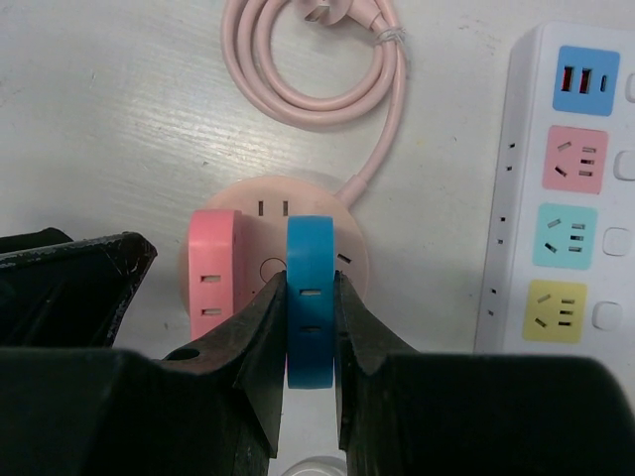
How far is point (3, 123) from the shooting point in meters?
0.22

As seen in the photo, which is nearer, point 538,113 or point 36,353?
point 36,353

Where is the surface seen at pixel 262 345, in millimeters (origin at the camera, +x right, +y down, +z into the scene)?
(-14, 24, 84)

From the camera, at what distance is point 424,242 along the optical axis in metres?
0.24

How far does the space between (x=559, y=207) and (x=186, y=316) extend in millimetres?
220

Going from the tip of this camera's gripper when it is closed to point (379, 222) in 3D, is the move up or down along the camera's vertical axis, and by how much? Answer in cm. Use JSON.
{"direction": "up", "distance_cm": 2.6}

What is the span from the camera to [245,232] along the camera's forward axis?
20.0cm

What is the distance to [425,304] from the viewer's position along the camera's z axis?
239 millimetres

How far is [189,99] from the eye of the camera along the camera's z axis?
0.730ft

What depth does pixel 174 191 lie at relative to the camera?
0.739 ft

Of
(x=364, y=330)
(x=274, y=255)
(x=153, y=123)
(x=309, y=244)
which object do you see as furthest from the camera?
(x=153, y=123)

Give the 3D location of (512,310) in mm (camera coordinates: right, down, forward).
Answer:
(103, 41, 213)

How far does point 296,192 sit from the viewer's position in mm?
201

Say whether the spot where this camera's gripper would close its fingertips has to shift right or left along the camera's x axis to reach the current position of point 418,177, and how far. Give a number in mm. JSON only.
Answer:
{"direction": "right", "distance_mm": 61}

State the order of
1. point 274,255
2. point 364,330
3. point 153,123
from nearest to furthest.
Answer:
point 364,330, point 274,255, point 153,123

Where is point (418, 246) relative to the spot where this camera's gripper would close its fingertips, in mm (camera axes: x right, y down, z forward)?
(61, -12, 87)

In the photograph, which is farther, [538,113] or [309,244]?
[538,113]

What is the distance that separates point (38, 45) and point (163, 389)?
263 mm

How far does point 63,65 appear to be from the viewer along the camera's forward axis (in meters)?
0.22

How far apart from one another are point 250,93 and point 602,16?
218mm

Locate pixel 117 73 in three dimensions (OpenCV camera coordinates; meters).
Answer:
(-0.118, -0.092, 0.219)

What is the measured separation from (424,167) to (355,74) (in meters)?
0.07

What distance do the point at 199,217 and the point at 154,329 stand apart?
0.382 ft

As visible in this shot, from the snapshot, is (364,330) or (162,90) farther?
(162,90)

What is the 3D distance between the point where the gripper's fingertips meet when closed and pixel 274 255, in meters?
0.06

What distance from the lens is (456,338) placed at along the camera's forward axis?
0.794 ft

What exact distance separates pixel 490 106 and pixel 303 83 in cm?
11.3
